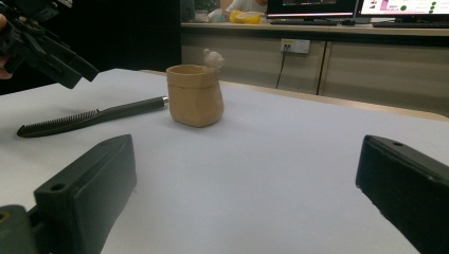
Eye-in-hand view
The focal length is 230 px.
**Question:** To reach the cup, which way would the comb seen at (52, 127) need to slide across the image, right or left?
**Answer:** right

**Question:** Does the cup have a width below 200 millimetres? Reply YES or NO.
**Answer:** YES

